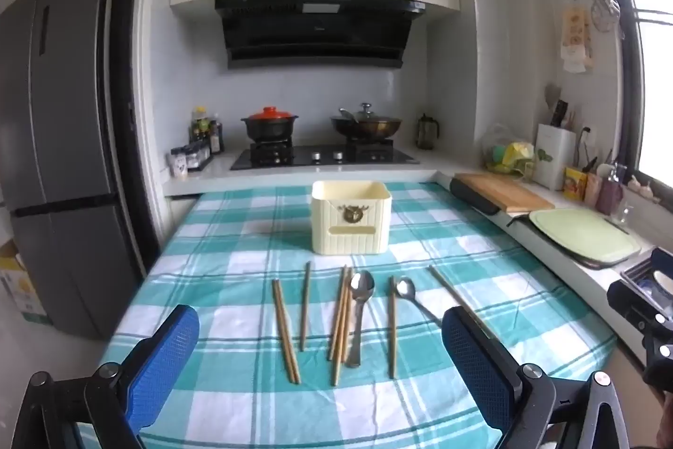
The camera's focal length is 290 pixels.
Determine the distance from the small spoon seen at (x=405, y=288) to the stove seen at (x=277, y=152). 35 inches
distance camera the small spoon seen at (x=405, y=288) 19 inches
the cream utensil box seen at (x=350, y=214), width 6 inches
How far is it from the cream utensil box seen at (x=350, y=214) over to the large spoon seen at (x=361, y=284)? 6 inches
